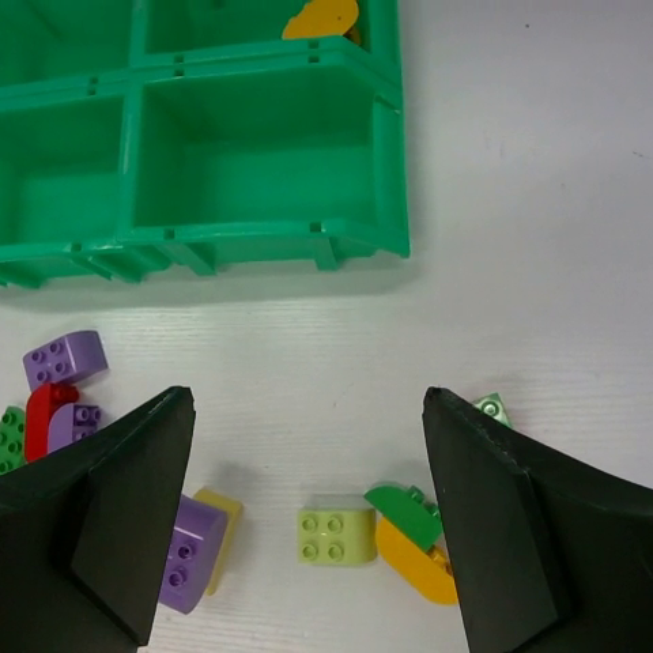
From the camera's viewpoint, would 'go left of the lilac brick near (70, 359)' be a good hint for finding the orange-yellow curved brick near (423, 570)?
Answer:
No
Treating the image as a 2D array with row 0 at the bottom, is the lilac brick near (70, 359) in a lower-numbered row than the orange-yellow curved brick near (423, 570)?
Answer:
No
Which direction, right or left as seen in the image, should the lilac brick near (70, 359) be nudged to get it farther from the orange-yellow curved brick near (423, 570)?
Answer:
Left
